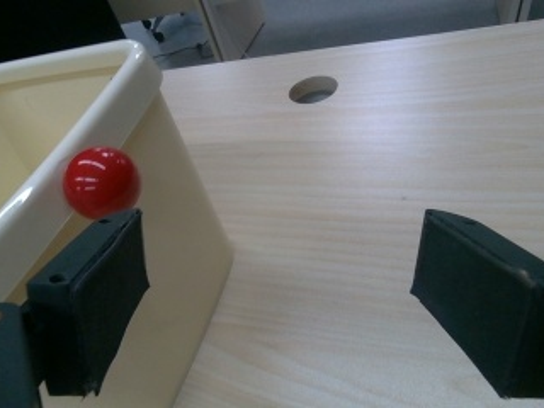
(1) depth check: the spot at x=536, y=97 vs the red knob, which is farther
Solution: spot at x=536, y=97
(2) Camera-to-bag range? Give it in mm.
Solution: not in view
